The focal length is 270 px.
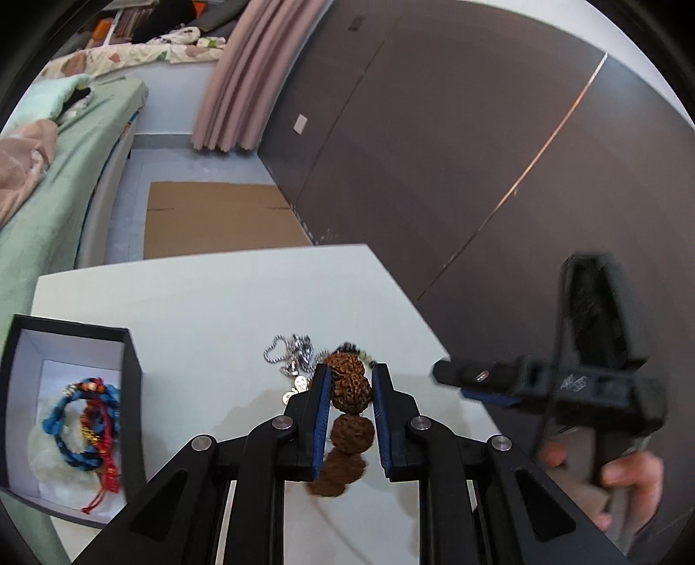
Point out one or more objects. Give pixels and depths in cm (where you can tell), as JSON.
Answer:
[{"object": "black box", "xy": [69, 413]}, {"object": "white table", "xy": [209, 304], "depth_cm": 21.7}]

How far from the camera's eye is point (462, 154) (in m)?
0.574

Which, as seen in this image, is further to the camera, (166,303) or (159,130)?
(159,130)

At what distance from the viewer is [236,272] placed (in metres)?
0.255

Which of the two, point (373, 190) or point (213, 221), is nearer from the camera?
point (373, 190)

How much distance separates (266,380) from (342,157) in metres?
0.930

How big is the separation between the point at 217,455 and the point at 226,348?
0.492 ft

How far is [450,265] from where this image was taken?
661 millimetres

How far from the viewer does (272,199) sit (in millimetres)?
1195

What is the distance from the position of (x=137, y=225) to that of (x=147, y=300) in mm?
845

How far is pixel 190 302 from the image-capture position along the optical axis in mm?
208

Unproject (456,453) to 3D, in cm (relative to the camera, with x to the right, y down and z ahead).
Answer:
(3.0, 4.3, 6.2)

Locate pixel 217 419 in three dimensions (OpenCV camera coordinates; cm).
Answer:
(-9.4, 8.4, 16.1)

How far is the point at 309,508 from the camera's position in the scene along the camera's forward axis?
14.7 cm

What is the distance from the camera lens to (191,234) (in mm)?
824

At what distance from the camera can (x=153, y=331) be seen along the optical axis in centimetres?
17.3

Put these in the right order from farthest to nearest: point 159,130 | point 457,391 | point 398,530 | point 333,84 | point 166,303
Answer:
point 159,130 → point 333,84 → point 457,391 → point 166,303 → point 398,530

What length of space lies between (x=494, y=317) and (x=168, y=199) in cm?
123.3
